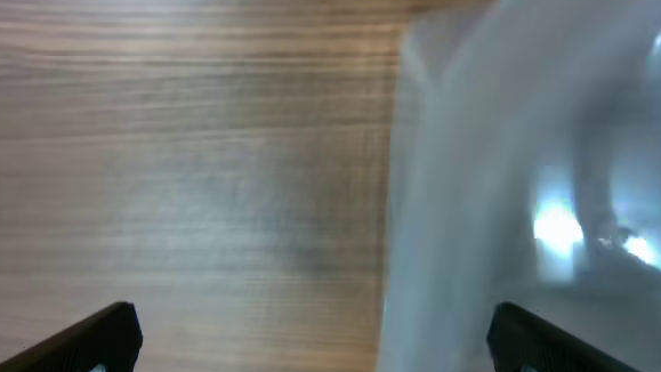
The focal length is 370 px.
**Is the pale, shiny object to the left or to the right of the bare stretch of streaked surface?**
Right

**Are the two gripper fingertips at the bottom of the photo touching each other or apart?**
Apart

**Estimate how far from the lens pixel (539, 7) is. (in centimetres)**
approx. 10.9 centimetres

**distance from pixel (91, 59) to the blurred container wall located at (489, 211)? (in centimetres)**
approx. 15.0 centimetres

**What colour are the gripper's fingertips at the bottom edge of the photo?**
Black

**which is deeper pixel (553, 167) or pixel (15, 220)**
pixel (15, 220)

**What's the depth of the blurred container wall located at (489, 211) in this frame? (in centimetres)**
approx. 14.1 centimetres

